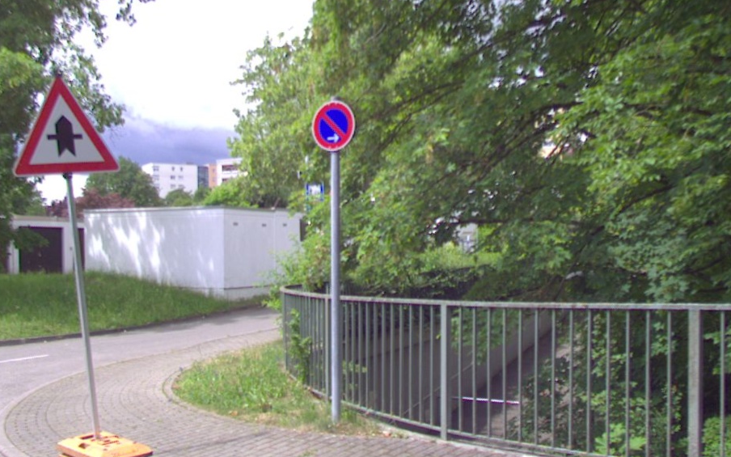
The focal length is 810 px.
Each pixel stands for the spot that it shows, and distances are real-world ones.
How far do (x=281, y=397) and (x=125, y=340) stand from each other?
10391mm

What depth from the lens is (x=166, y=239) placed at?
26.0 m

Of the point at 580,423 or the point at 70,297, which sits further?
the point at 70,297

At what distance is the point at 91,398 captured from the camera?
29.9ft

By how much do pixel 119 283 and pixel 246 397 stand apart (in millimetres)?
17845

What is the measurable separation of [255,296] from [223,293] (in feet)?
5.29

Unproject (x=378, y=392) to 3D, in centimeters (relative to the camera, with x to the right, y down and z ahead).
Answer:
(11, 143, 716)

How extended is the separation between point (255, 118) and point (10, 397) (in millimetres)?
30559

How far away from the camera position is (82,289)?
23.2 m

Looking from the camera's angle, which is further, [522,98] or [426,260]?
[426,260]

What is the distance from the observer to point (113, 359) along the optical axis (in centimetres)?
1373

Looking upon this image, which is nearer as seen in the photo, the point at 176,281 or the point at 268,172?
the point at 176,281

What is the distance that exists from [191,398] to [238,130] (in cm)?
3363

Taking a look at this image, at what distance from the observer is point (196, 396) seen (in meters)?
8.56

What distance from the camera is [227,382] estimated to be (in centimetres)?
865

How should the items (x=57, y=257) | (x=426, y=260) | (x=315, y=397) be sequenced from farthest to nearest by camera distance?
(x=57, y=257) → (x=426, y=260) → (x=315, y=397)

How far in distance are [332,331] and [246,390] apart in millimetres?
1313

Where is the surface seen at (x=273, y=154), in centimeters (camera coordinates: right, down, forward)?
(-402, -309, 3550)

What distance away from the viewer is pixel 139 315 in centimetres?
2137

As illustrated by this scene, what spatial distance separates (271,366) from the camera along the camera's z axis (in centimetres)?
1004

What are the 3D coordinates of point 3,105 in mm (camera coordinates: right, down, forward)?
(-9481, -3123, 21067)

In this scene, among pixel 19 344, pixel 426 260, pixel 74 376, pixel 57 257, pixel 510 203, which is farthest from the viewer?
pixel 57 257

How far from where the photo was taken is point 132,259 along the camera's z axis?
26.7m
